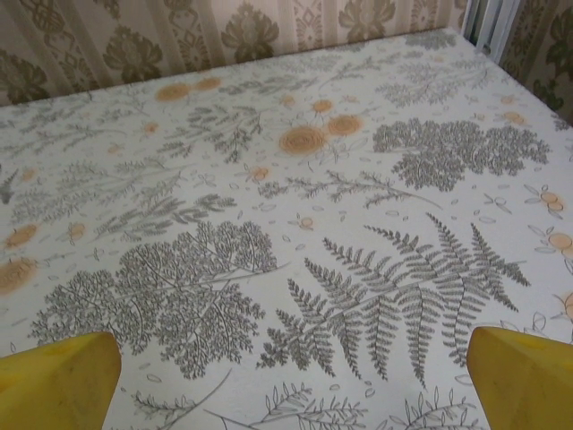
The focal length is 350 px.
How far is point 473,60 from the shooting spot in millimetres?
366

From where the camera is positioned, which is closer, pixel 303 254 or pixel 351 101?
pixel 303 254

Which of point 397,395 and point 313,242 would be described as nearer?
point 397,395

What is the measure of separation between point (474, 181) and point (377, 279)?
112 millimetres

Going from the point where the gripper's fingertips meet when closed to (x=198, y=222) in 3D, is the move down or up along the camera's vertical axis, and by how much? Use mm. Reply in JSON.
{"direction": "up", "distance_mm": 30}

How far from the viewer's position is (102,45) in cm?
39.8

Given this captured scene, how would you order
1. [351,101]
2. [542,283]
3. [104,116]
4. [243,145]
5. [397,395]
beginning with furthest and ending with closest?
[104,116], [351,101], [243,145], [542,283], [397,395]

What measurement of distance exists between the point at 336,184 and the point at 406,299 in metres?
0.103

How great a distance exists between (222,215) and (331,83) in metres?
0.198

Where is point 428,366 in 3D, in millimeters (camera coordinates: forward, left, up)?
(173, -70, -76)

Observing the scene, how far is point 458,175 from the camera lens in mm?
258

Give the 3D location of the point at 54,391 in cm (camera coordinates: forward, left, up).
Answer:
(7.0, 4.8, -3.6)

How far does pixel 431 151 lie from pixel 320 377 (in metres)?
0.194

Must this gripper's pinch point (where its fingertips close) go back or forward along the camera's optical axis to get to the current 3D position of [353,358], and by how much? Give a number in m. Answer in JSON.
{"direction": "forward", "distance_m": 0.087}

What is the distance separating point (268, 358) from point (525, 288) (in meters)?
0.148

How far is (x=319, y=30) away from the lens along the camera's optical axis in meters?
0.421

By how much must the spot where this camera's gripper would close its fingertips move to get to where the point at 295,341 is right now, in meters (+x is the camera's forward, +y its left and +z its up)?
(0.096, -0.002, -0.033)

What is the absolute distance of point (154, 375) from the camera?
0.185m

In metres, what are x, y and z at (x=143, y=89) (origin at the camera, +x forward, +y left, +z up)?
(0.406, 0.170, 0.147)

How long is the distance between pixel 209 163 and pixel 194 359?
0.166 m

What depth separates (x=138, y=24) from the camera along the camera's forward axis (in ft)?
1.276

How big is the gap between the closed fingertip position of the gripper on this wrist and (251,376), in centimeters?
10.1

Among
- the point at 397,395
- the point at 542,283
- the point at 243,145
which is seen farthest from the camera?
the point at 243,145

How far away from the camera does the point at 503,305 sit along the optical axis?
0.189 meters

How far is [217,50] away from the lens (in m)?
0.422

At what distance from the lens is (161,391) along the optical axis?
0.590 ft

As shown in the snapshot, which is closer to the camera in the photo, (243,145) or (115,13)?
(243,145)
